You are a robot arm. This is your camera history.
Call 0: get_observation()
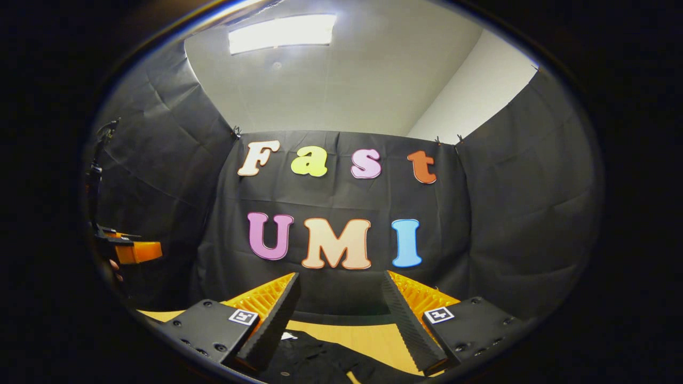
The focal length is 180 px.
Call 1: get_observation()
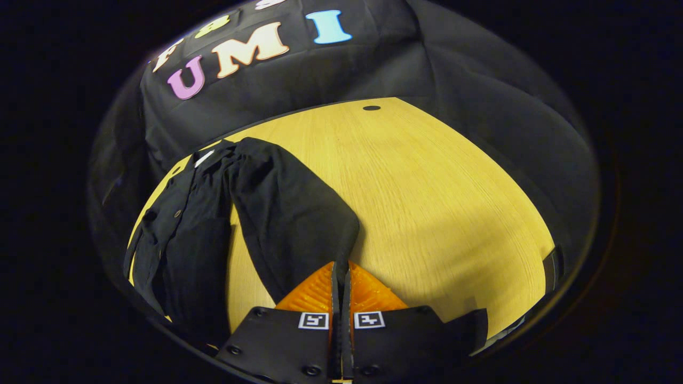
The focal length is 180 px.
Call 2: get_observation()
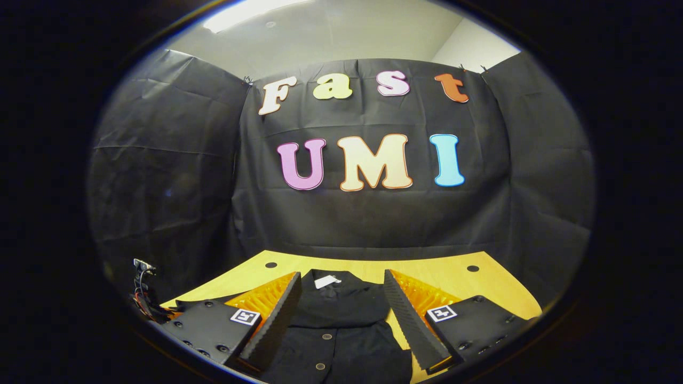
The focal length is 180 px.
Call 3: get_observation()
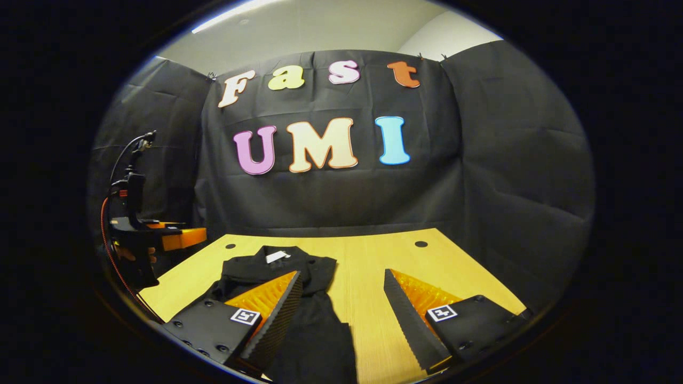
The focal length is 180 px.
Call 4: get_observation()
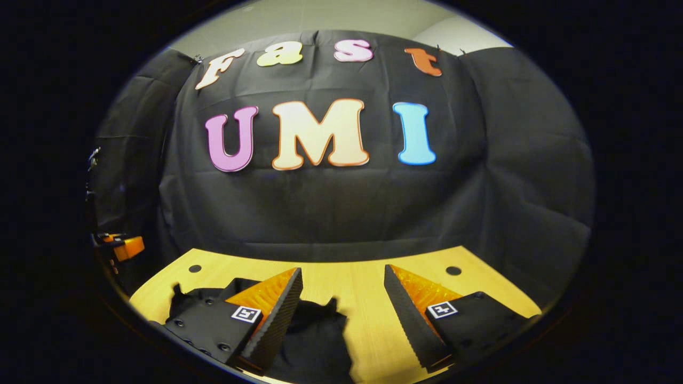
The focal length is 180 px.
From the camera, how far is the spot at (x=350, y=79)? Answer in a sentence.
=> The distance from the camera to the spot at (x=350, y=79) is 21.4 inches.
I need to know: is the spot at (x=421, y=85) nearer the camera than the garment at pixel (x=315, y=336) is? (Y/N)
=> N.
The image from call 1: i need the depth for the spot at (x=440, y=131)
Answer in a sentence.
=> From the lens, the spot at (x=440, y=131) is about 11.2 inches away.
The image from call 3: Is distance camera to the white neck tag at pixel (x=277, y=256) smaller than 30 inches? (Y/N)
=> Y.
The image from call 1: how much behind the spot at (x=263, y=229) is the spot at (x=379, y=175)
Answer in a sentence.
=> From the viewpoint, the spot at (x=379, y=175) is farther than the spot at (x=263, y=229) by approximately 1.5 inches.
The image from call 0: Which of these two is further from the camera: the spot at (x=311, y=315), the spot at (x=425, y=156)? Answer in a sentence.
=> Seen from the camera, of the spot at (x=311, y=315) and the spot at (x=425, y=156) the further one is the spot at (x=425, y=156).
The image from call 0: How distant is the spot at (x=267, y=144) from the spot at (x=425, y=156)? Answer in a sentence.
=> A string stretched from the spot at (x=425, y=156) to the spot at (x=267, y=144) would measure 44.8 inches.
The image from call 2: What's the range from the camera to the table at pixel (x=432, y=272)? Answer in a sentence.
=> The table at pixel (x=432, y=272) has a depth from the camera of 20.9 inches.
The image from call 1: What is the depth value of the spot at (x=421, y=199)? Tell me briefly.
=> The depth at the spot at (x=421, y=199) is 7.3 inches.
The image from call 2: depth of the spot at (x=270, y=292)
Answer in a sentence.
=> The distance from the camera to the spot at (x=270, y=292) comes out to 4.1 inches.
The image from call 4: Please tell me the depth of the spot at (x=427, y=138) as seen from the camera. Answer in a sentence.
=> Measured from the camera, the spot at (x=427, y=138) is 23.6 inches away.
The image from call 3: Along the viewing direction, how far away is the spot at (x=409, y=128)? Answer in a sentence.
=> Along the camera's viewing axis, the spot at (x=409, y=128) is 31.8 inches out.
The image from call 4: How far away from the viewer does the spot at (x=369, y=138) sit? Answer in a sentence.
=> From where the picture was taken, the spot at (x=369, y=138) is about 23.6 inches away.
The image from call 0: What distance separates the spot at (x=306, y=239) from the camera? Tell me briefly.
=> The depth at the spot at (x=306, y=239) is 35.6 inches.
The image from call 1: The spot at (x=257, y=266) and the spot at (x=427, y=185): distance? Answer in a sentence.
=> The 3D distance between the spot at (x=257, y=266) and the spot at (x=427, y=185) comes to 8.8 inches.
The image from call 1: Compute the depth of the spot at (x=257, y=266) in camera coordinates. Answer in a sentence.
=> The picture puts the spot at (x=257, y=266) at a depth of 6.3 inches.
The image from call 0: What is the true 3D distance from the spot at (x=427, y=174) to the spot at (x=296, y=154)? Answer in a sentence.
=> Measured in 3D, the distance from the spot at (x=427, y=174) to the spot at (x=296, y=154) is 34.7 inches.
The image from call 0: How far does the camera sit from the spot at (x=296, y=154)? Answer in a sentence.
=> The estimated depth of the spot at (x=296, y=154) from the camera is 43.7 inches.
